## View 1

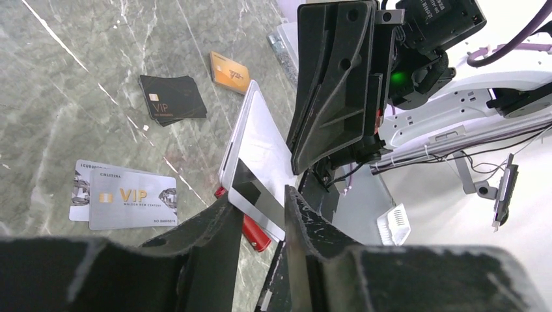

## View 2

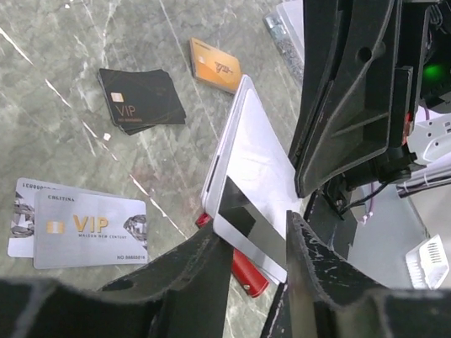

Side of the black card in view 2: left.
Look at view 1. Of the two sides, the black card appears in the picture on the left.
